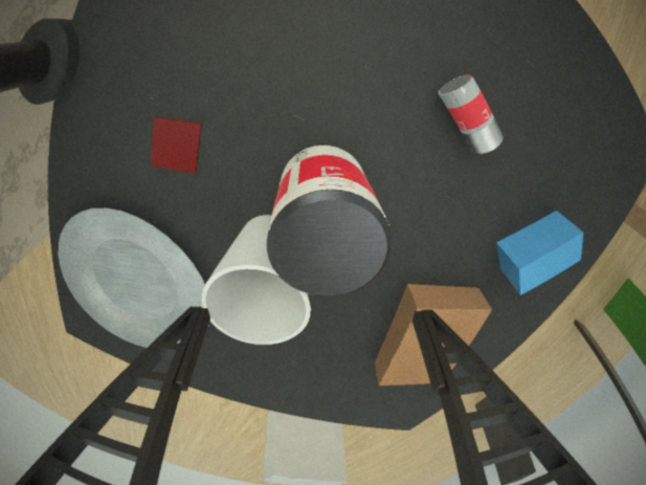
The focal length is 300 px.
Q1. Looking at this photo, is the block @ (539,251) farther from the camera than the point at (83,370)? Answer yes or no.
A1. no

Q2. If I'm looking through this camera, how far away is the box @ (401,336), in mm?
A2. 325

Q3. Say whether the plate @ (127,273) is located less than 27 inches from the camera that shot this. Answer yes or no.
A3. yes

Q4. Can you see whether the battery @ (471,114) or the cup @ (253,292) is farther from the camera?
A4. cup

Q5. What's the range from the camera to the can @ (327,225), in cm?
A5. 16.1

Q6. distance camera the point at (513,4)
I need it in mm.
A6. 171

